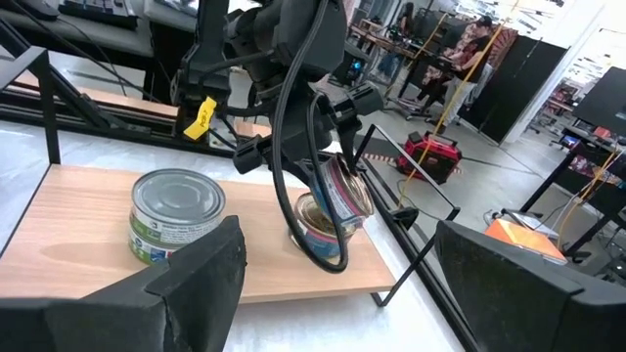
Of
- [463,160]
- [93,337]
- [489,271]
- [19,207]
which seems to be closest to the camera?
[93,337]

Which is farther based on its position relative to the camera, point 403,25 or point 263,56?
point 403,25

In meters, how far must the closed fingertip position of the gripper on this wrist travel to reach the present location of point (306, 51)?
0.18

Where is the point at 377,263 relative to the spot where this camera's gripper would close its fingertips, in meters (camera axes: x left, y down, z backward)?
(-0.070, 0.099, -0.321)

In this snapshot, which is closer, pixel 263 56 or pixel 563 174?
pixel 263 56

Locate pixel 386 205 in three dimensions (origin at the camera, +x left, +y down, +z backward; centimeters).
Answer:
(-13.7, 5.7, -63.3)

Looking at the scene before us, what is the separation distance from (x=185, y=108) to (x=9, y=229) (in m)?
0.28

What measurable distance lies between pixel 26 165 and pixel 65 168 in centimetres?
9.5

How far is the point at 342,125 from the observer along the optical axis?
352 millimetres

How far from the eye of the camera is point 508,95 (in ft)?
16.48

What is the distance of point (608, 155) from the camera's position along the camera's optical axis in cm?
220.2

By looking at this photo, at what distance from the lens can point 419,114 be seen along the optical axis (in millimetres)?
4576

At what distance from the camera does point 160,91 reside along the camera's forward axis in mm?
798

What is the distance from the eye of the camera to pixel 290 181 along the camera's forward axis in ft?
2.00

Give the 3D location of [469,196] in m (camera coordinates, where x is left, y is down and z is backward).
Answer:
(-1.501, 0.184, -3.126)

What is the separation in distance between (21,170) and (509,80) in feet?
19.44

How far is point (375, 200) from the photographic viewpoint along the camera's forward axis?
654mm

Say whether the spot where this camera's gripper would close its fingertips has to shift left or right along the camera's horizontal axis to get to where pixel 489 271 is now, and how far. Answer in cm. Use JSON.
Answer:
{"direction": "right", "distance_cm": 3.2}

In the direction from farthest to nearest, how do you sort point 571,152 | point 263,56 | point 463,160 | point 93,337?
point 463,160 → point 571,152 → point 263,56 → point 93,337

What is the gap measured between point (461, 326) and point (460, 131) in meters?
5.34

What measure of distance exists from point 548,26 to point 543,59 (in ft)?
1.44

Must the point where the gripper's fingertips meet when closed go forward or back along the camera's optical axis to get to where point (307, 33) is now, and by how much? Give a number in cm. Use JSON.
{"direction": "forward", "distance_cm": 13.7}

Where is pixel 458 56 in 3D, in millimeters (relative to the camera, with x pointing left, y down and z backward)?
(-1783, -1550, -3989)

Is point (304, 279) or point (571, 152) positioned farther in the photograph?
point (571, 152)

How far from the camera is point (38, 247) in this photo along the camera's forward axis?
0.924 feet

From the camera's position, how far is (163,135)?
0.55 meters

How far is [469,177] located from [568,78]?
8.781 feet
